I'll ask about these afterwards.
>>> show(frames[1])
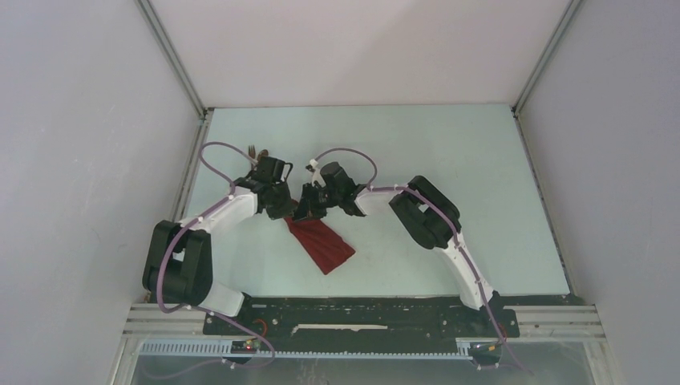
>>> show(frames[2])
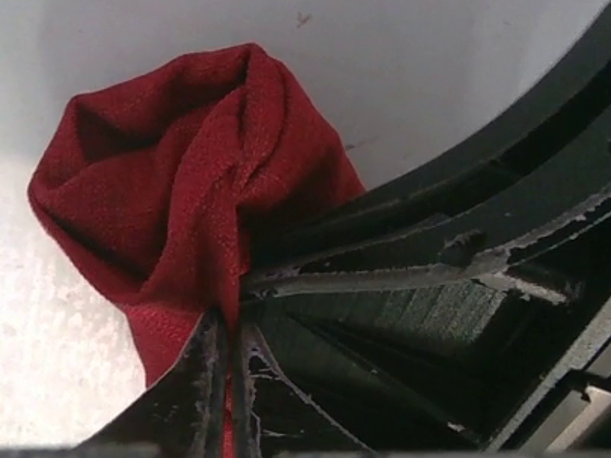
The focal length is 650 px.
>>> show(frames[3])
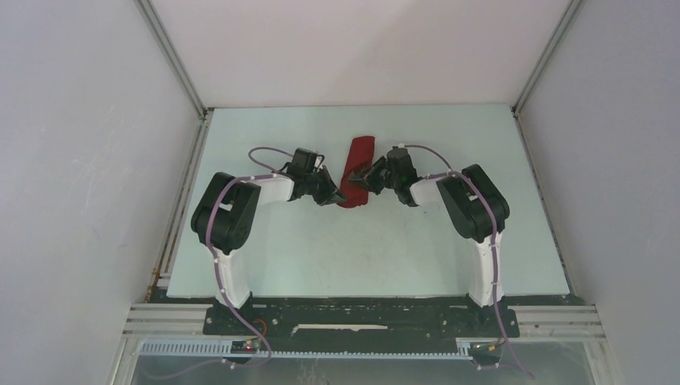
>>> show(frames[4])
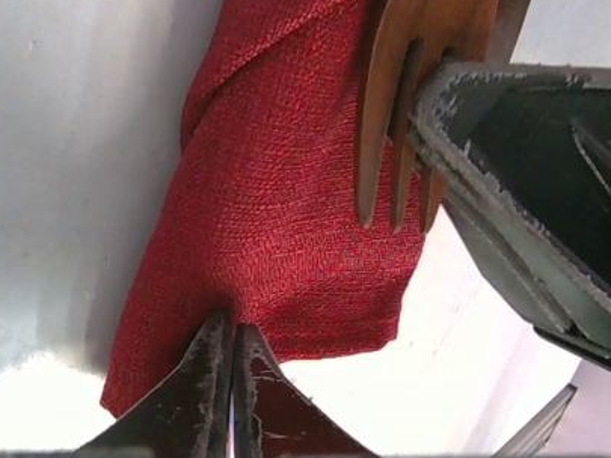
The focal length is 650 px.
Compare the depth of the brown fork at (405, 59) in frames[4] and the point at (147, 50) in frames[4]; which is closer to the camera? point at (147, 50) in frames[4]
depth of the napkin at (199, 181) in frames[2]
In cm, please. 13.4
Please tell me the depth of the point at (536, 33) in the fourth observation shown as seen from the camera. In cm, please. 23.8
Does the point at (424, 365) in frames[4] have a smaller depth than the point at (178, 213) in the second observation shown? nope
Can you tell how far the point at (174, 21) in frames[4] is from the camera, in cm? 11.5
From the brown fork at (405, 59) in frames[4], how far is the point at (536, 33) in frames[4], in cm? 12.3
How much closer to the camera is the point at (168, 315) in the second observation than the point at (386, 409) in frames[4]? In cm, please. 15.7
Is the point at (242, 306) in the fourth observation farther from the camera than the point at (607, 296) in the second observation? yep
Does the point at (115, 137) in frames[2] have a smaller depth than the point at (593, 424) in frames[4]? yep
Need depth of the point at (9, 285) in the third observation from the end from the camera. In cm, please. 16.9
